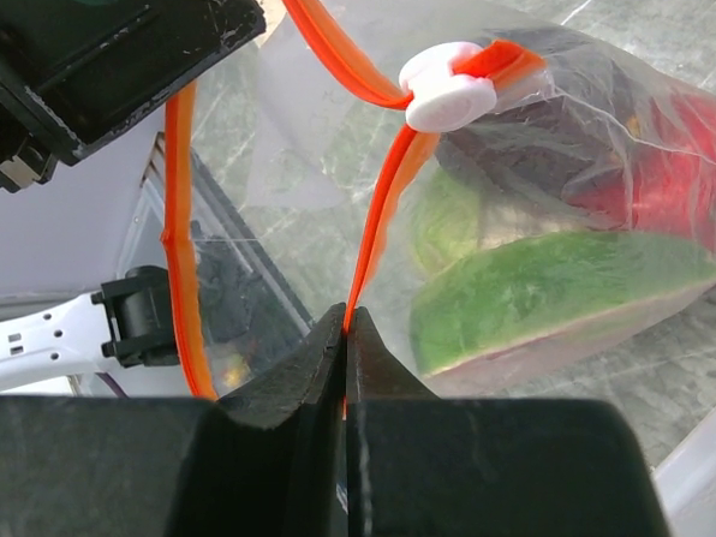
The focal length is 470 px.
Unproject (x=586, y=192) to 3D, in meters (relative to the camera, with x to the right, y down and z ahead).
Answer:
(0.102, -0.034, 0.207)

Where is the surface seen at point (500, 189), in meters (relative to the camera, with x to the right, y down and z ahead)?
(0.063, -0.035, 0.206)

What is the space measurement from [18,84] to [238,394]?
0.420ft

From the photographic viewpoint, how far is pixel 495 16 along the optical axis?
323 millimetres

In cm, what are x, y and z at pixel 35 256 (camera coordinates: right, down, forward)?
(-45.2, -1.7, 66.0)

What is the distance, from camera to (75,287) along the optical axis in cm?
73.6

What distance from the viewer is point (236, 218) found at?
0.54 meters

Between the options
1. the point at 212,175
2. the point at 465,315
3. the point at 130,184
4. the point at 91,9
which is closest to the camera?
the point at 91,9

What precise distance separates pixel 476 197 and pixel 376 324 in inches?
8.54

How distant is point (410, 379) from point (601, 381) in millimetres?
250

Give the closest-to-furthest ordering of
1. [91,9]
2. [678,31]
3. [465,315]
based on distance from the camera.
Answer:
[91,9] → [465,315] → [678,31]

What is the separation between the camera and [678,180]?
0.22 meters

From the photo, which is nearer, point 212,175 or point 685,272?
point 685,272

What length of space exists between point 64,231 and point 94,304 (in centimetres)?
32.7

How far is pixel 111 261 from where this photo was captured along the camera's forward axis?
74.9cm

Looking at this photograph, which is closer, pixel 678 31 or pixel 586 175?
pixel 586 175

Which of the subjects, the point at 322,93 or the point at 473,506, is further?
the point at 322,93

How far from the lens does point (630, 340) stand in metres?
0.28

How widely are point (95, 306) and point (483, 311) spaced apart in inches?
13.69

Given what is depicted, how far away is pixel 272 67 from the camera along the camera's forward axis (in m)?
0.49

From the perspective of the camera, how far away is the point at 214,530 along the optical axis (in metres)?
0.04

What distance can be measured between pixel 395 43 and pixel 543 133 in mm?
221

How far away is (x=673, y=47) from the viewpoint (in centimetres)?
25.5
